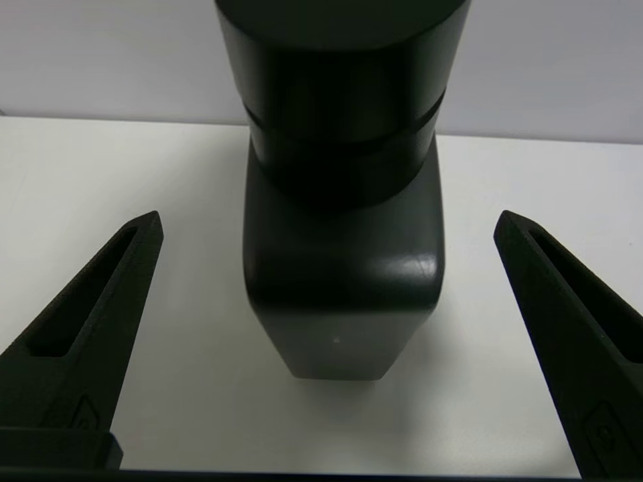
In camera coordinates, point (151, 450) has a depth of 17 cm.
In camera coordinates, point (90, 294) has a depth of 9 cm.
In camera coordinates, point (149, 436) has a depth of 17 cm.
